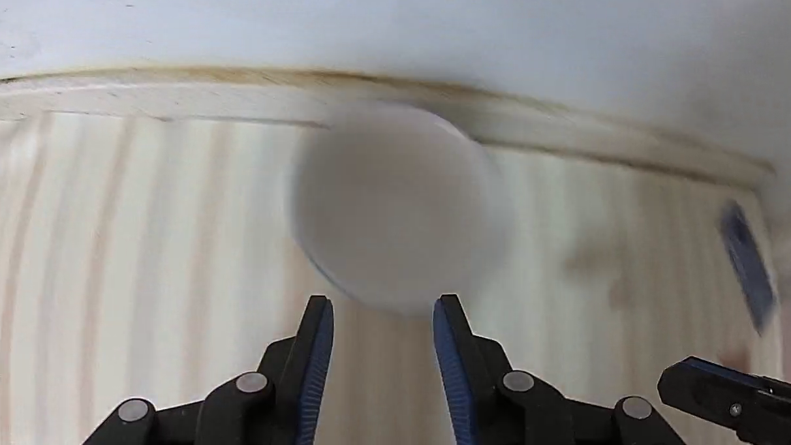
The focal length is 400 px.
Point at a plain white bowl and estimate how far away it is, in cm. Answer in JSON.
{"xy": [397, 203], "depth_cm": 28.0}
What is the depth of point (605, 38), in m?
0.208
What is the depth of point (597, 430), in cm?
6.1
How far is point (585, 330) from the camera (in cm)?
27.1
